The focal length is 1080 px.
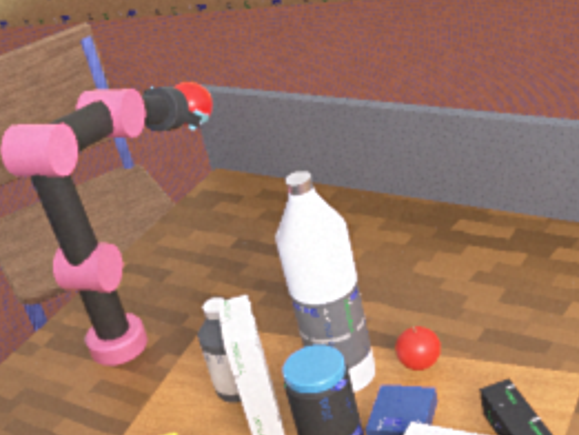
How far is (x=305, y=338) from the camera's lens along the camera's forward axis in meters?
1.404

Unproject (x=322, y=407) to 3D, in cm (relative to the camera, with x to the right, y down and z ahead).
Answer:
(4.0, 22.4, 127.4)

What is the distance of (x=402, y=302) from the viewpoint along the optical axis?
61.94 inches

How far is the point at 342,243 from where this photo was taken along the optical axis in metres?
1.330

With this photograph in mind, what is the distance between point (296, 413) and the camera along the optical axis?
4.262 feet

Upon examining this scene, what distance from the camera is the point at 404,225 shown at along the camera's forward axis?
1.741m

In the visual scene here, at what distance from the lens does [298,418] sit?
4.268 ft

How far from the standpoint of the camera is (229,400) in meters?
1.463

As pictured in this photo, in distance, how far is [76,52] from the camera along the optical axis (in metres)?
2.661

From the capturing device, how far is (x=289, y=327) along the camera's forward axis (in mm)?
1580
